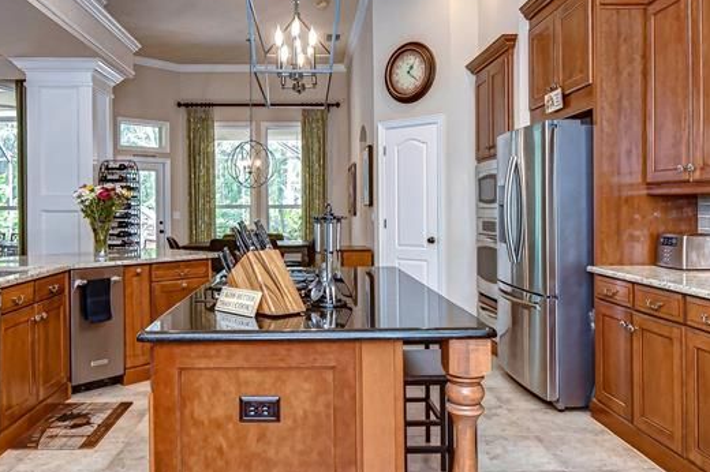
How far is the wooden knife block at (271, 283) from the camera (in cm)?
202.5
